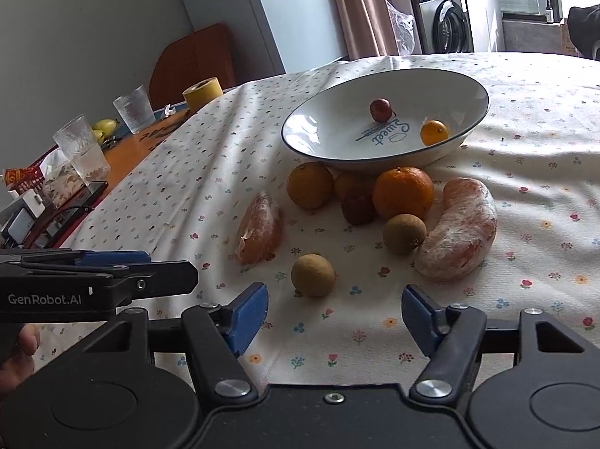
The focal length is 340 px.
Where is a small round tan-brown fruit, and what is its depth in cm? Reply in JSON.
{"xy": [312, 274], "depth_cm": 20.3}
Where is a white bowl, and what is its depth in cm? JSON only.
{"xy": [333, 129], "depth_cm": 37.0}
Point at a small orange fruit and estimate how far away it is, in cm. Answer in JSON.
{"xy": [435, 131], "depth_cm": 28.2}
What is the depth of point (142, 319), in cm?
7.9
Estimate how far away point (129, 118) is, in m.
0.699
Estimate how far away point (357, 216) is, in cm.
24.8
